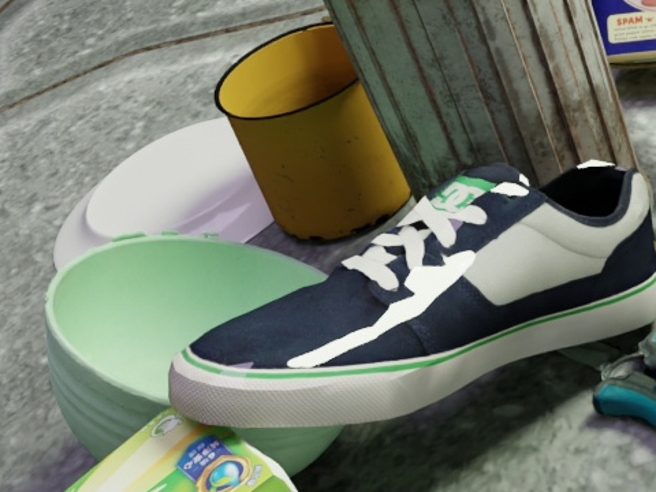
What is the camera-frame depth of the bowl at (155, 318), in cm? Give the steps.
Opposite edges: (52, 279), (323, 279)
Actual span parallel to the image plane ≈ 12.3 cm
Span in pixels = 323 - 52 = 271 px
Focal length ≈ 1250 px
Depth = focal length × actual span / span in pixels = 1250 × 12.3 / 271 = 56.7 cm
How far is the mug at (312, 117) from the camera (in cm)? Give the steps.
Opposite edges: (265, 42), (354, 234)
Actual span parallel to the image plane ≈ 12.7 cm
Span in pixels = √((354 - 265)² + (234 - 42)²) = 212 px
Depth = focal length × actual span / span in pixels = 1250 × 12.7 / 212 = 74.9 cm
